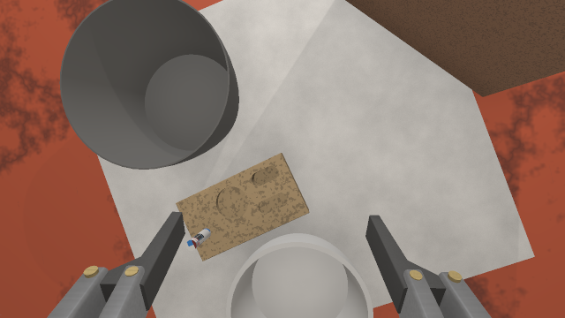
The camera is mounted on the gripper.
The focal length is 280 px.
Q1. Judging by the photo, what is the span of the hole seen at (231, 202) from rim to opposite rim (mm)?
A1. 35

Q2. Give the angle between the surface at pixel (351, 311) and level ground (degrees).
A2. 78

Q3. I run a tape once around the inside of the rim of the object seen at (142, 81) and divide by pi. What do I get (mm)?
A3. 138

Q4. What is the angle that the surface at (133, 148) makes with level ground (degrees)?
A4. 81

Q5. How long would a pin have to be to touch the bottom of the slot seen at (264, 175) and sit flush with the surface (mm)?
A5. 16

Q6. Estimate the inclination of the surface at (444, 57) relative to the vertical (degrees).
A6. 0

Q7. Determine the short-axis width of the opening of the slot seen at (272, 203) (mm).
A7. 14

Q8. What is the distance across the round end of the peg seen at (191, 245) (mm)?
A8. 10

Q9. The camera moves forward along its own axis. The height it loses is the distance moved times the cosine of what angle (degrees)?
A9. 5

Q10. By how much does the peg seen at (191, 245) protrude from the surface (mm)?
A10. 40

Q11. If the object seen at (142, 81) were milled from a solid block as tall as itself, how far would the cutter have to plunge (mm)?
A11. 95

